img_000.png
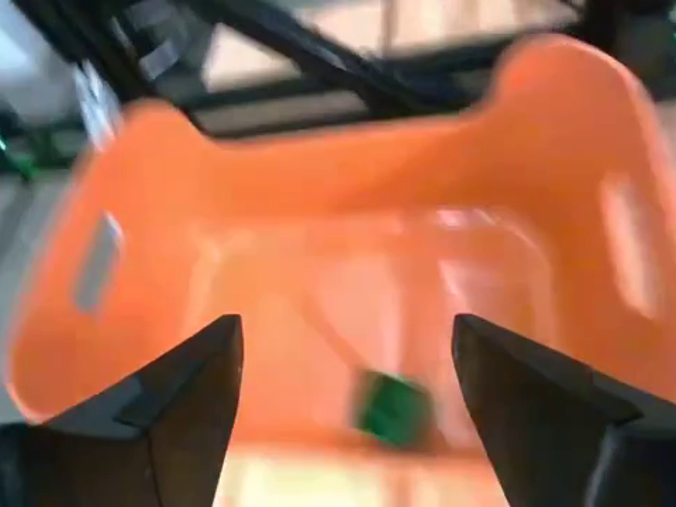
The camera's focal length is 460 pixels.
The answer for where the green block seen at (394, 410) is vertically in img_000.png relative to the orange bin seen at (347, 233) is down.
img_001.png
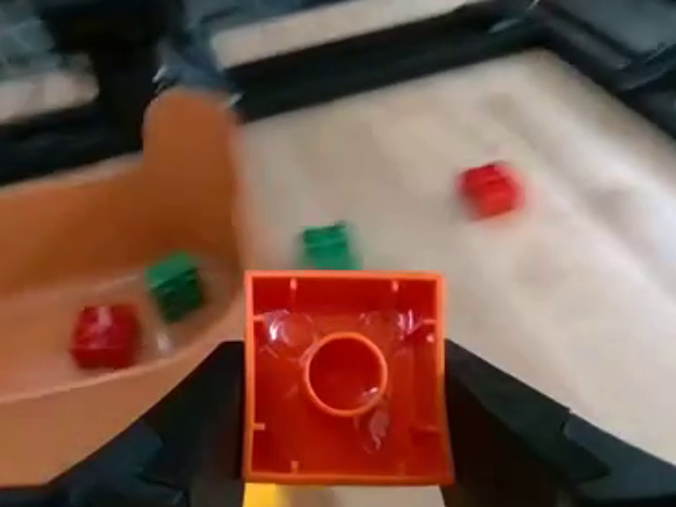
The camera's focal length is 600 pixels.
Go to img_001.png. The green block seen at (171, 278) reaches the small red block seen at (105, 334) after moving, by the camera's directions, 3.5 centimetres left, 3.2 centimetres down and 1.3 centimetres back.
